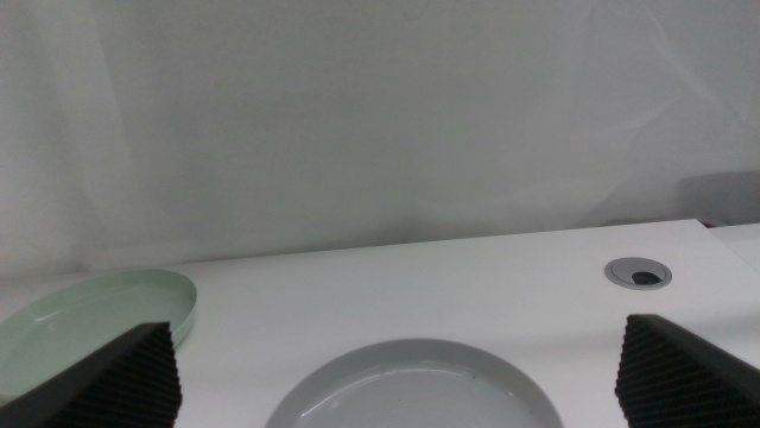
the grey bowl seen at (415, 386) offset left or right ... Right by 2 cm
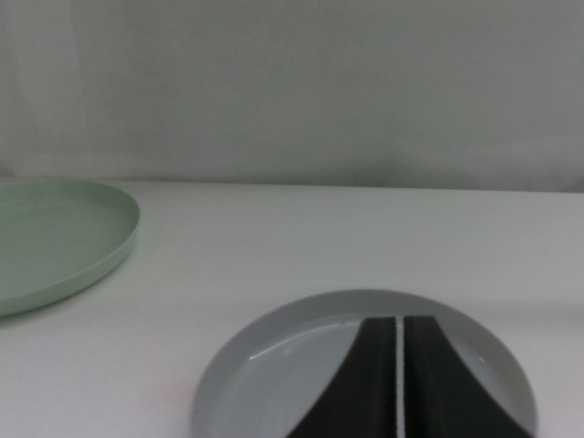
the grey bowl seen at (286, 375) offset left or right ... Left by 6 cm
